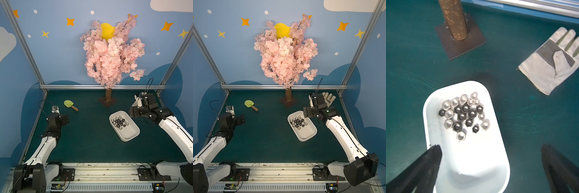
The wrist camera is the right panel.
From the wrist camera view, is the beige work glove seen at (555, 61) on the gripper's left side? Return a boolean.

false

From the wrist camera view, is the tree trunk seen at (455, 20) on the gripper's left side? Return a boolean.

true

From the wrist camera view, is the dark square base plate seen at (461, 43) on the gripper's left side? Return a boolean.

true

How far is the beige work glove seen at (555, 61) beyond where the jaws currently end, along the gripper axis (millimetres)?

About 325 mm.

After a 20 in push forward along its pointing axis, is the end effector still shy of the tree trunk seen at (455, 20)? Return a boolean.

false

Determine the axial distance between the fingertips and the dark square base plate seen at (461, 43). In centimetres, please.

Looks like 35.7 cm.

